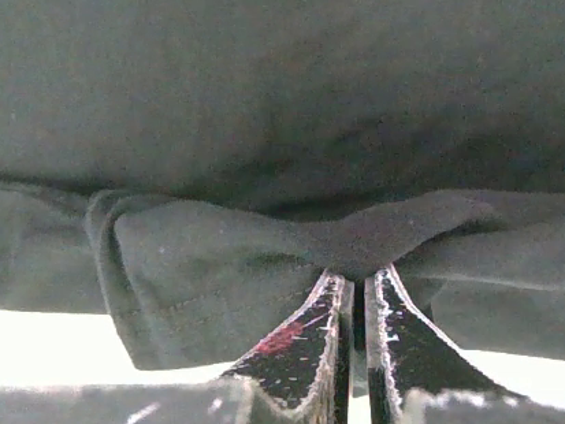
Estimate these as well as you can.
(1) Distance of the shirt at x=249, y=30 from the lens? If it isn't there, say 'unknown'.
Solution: Roughly 0.268 m.
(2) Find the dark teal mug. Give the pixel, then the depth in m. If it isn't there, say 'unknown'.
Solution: unknown
